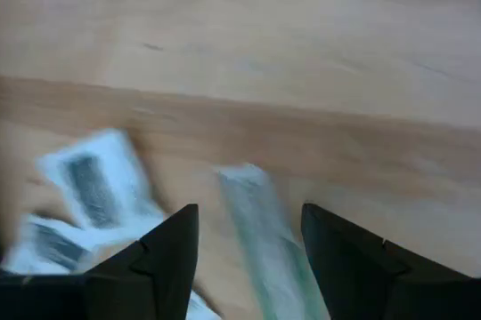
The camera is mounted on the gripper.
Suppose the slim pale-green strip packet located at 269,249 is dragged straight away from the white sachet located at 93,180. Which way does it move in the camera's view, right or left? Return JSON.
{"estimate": "right"}
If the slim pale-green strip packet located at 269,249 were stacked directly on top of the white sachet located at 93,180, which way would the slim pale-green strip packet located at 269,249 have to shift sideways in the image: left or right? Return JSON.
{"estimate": "left"}
